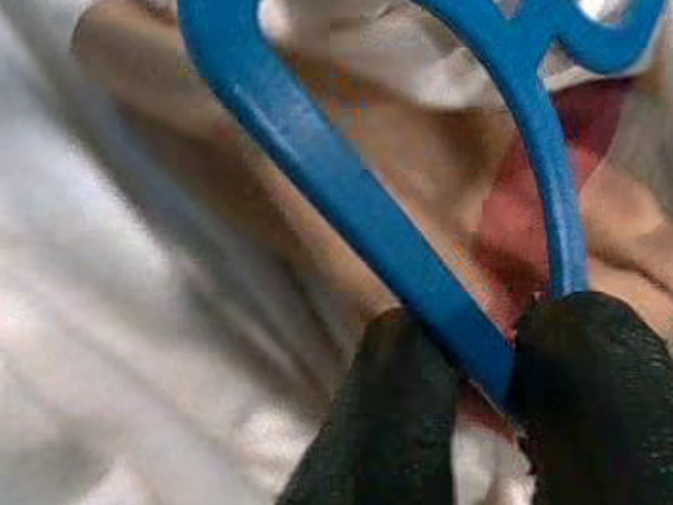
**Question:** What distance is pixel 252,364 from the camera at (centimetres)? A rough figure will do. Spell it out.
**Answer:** twelve centimetres

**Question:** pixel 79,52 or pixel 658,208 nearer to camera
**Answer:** pixel 79,52

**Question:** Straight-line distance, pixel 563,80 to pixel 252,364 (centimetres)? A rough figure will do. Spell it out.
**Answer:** seven centimetres

